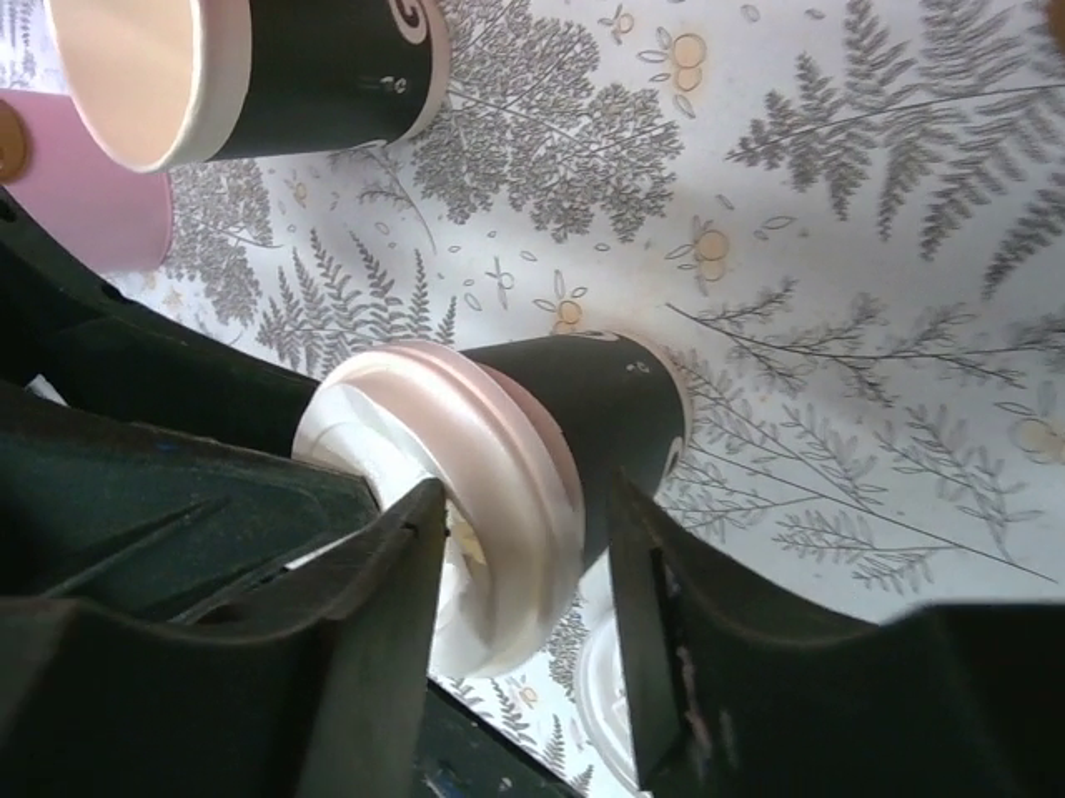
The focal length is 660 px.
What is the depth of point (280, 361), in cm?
37.1
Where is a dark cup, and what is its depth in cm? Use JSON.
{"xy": [616, 398], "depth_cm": 18.7}
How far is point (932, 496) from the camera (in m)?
0.195
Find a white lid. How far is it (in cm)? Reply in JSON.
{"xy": [405, 414], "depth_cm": 14.5}
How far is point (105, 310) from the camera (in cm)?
17.1
